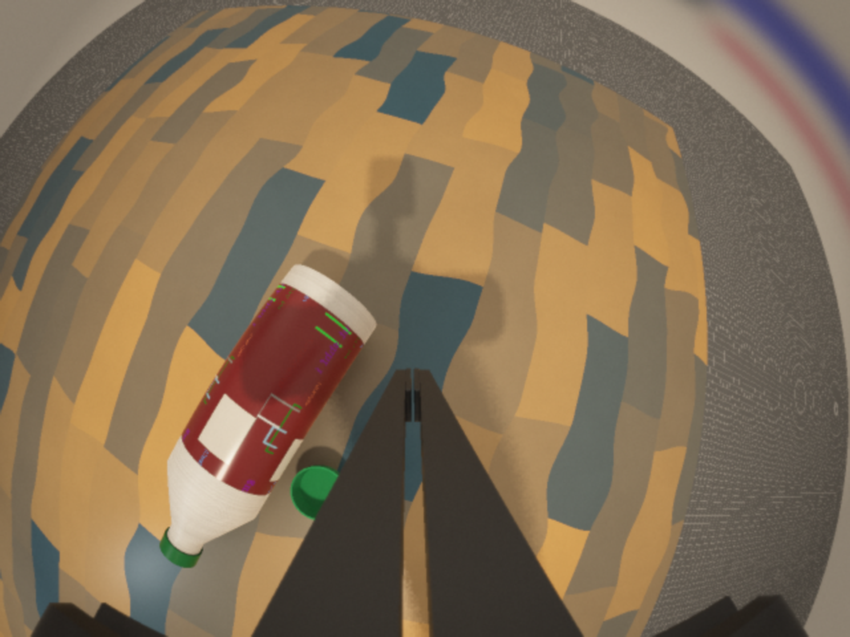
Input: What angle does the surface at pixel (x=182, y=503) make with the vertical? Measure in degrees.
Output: 63
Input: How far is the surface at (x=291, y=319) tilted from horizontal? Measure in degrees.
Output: 4
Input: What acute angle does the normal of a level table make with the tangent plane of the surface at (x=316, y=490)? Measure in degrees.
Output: 90
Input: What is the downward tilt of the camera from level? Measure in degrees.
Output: 71
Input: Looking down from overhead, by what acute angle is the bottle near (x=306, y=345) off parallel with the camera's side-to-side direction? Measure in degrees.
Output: 60
